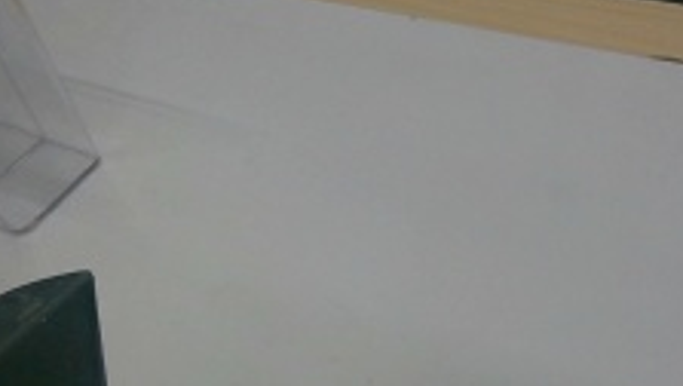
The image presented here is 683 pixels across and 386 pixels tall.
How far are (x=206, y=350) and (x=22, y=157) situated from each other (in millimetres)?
127

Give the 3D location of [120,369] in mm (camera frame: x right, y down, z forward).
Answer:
(-85, 68, 255)

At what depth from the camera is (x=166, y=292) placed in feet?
0.92

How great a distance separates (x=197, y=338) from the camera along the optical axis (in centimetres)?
26.1

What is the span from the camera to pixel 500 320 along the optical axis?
0.25 metres

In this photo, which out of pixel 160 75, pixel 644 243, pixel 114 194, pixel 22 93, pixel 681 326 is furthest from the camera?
pixel 160 75

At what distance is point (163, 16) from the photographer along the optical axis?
439 mm

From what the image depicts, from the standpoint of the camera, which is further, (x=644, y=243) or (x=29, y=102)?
(x=29, y=102)

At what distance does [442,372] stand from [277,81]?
20.1cm

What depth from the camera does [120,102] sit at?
0.38m

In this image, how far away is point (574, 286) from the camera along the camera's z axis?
0.842ft

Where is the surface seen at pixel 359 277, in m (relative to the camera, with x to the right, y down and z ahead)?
(0.008, 0.035, 0.273)

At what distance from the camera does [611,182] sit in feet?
0.96

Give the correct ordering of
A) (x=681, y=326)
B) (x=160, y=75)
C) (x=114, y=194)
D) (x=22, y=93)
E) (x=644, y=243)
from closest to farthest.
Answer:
(x=681, y=326) < (x=644, y=243) < (x=22, y=93) < (x=114, y=194) < (x=160, y=75)

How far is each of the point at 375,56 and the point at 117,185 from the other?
6.11 inches

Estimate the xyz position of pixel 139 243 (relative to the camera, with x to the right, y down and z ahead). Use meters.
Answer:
(-0.091, 0.023, 0.301)

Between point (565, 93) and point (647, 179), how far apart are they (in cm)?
6.9

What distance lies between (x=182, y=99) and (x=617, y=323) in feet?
0.83

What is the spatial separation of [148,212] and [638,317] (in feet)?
0.71

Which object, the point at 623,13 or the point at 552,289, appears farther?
the point at 623,13

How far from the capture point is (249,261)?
286 millimetres

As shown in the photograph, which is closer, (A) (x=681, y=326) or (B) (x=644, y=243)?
(A) (x=681, y=326)

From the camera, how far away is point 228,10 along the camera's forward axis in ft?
1.42
